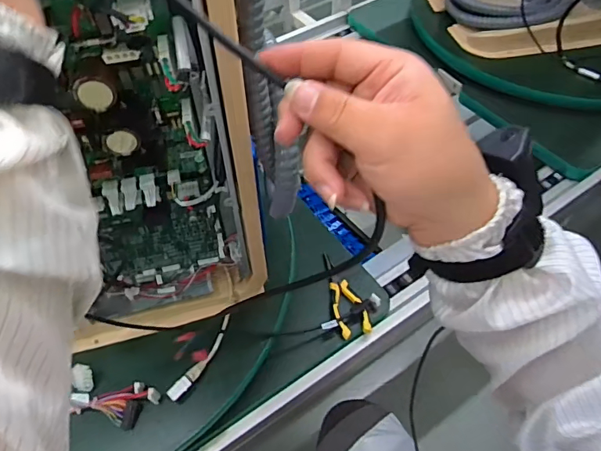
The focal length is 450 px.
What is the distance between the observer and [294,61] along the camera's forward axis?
0.260 metres

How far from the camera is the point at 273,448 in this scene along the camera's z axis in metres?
1.093

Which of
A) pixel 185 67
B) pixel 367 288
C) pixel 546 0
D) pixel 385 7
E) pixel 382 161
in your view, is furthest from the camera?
pixel 385 7

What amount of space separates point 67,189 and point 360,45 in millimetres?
170

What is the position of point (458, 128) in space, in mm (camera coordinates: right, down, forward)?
(86, -53, 251)

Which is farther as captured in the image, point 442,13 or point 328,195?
point 442,13

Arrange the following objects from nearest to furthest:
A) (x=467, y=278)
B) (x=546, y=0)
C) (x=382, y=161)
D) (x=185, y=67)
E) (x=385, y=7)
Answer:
(x=382, y=161) < (x=467, y=278) < (x=185, y=67) < (x=546, y=0) < (x=385, y=7)

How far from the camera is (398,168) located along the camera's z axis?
0.240 meters

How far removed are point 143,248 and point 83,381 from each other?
19.3 cm

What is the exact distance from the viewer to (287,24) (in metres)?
1.486

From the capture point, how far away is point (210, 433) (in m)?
0.614

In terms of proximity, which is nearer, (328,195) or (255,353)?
(328,195)

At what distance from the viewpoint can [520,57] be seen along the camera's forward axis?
1.025 m

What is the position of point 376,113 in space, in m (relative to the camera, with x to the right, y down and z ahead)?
(0.040, -0.060, 0.244)

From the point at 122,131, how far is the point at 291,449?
93.6cm

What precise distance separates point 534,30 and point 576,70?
0.396ft

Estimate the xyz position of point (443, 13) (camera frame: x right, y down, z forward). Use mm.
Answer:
(345, -512, 1118)

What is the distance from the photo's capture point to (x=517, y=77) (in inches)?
41.47

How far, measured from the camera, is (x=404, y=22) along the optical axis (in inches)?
45.64

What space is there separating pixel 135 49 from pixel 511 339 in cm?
35.5

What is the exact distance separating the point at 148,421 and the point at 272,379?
18.2 cm

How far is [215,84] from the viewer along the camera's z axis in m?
0.386
